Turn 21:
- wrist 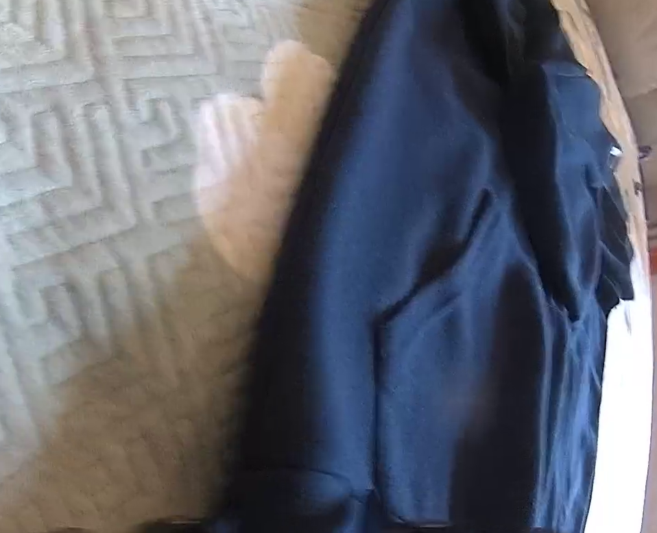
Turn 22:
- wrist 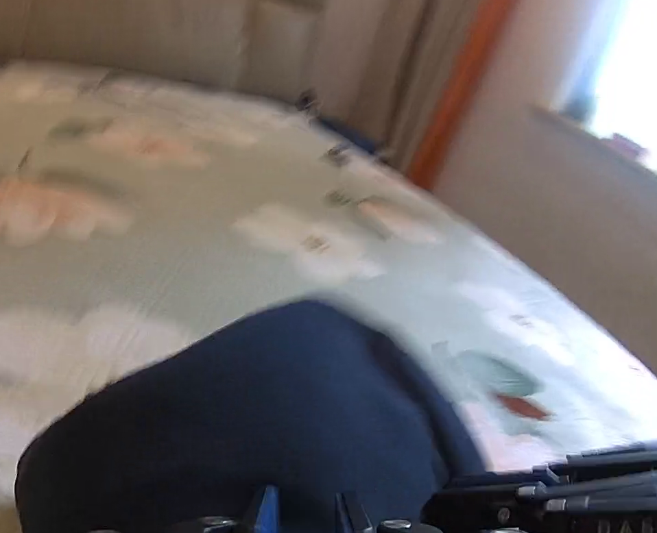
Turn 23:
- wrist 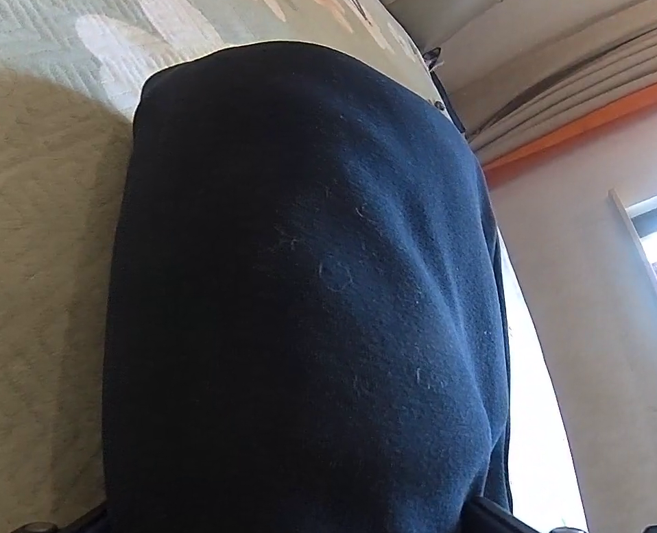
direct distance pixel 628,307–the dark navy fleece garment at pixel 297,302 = 177 cm.
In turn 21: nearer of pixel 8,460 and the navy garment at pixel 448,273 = Pixel 8,460.
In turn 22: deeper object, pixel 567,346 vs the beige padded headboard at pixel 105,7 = The beige padded headboard at pixel 105,7.
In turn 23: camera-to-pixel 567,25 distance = 175 cm.
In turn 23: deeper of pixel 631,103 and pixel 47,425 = Pixel 631,103.
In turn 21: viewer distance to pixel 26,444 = 11 cm.
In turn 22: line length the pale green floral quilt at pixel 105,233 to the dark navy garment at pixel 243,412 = 35 cm.
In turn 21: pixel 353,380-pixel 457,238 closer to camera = Pixel 353,380.
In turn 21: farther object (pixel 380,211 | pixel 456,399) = Pixel 456,399.
